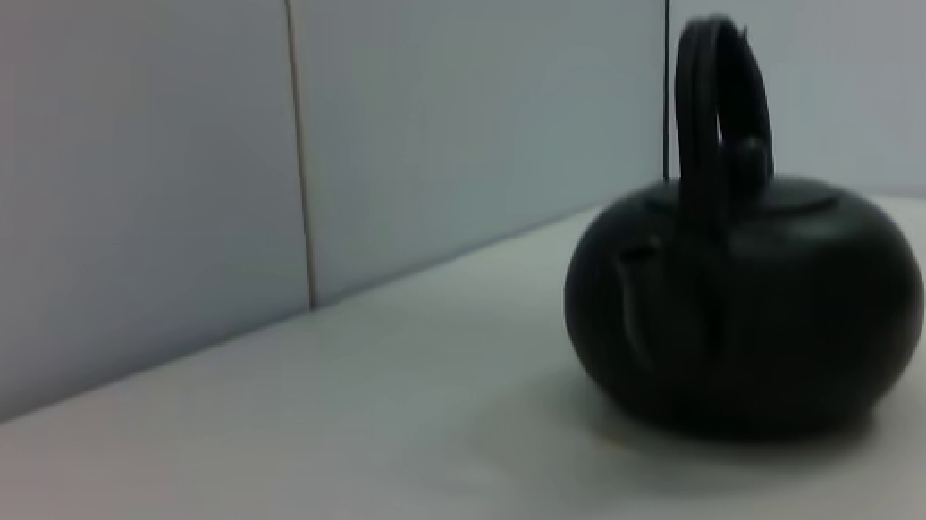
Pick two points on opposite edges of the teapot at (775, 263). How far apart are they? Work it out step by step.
Real size ≈ 11.6 cm
Edges: (632, 193), (920, 334)
Apparent size = √((920 - 632)² + (334 - 193)²) = 321 px
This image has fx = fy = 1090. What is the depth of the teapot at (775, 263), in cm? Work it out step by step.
Distance from the camera = focal length · real size / apparent size = 1090 · 11.6 / 321 = 39.4 cm
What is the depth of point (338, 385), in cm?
48.8
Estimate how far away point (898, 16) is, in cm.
75.5
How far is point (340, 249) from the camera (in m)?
0.614
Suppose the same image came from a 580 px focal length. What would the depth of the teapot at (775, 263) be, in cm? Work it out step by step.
Distance from the camera = focal length · real size / apparent size = 580 · 11.6 / 321 = 21.0 cm
